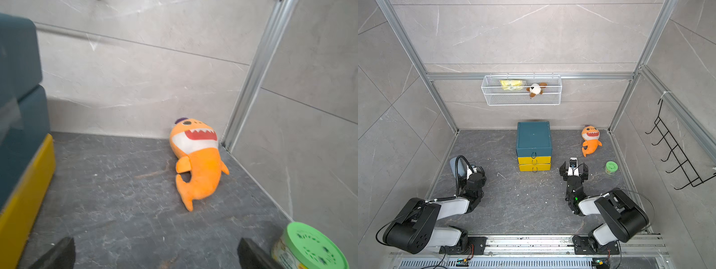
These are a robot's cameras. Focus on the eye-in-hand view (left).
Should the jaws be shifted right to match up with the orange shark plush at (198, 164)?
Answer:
Yes
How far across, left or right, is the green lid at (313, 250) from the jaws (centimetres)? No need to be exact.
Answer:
That's 20 centimetres to the right.
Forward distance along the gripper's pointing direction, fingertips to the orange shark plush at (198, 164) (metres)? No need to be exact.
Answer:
0.24 metres along the approach axis.
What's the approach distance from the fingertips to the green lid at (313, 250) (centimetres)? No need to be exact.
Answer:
Around 8 centimetres to go.
